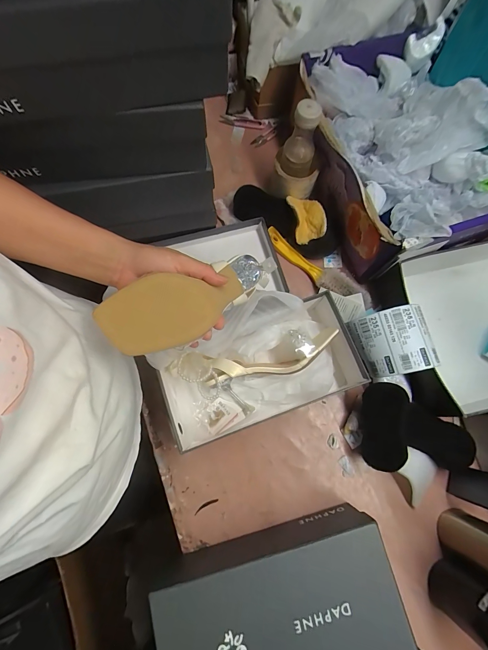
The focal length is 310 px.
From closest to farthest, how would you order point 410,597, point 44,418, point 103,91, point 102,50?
point 44,418 → point 102,50 → point 103,91 → point 410,597

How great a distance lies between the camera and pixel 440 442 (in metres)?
0.48

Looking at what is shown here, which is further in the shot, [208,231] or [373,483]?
[208,231]

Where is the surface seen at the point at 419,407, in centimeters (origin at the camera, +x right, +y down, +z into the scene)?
(28.8, 13.5, 50.3)

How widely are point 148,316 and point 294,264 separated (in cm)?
38.3

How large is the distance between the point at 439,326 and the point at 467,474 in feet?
0.91

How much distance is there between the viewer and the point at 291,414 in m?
0.52

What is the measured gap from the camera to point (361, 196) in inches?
18.98

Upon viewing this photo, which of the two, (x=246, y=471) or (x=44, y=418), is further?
(x=246, y=471)

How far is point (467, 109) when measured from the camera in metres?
0.48

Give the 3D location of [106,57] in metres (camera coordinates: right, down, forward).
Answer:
(-0.128, -0.250, 0.285)

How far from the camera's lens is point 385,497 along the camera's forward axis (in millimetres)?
500

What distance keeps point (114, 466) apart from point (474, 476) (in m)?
0.51

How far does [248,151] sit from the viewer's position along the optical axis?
69.0cm

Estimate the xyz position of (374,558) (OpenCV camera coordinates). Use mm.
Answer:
(164, 293, 384)

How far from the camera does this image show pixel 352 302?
1.782ft

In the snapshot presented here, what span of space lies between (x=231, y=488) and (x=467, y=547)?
34.9cm

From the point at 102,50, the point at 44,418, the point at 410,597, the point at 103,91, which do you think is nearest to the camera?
the point at 44,418

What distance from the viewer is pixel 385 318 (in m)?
0.49

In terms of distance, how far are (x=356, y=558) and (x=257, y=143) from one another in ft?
2.53

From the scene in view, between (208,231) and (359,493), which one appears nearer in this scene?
(359,493)

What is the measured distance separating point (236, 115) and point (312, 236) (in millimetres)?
354

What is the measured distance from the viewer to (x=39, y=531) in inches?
11.86
